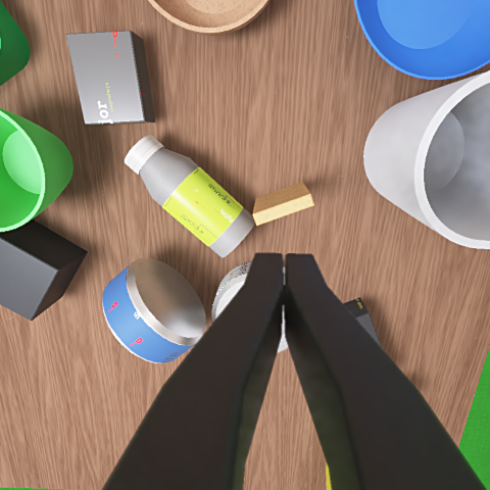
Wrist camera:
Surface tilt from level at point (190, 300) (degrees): 90°
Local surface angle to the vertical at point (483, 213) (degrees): 2°
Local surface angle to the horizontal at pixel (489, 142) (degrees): 88°
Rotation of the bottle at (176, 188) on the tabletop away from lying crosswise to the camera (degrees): 42°
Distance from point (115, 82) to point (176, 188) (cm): 8.6 centimetres
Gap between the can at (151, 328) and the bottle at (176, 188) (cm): 4.3 centimetres
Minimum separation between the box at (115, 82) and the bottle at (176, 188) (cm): 0.9 centimetres
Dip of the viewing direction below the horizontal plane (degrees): 71°
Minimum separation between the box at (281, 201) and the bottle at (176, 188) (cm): 0.6 centimetres
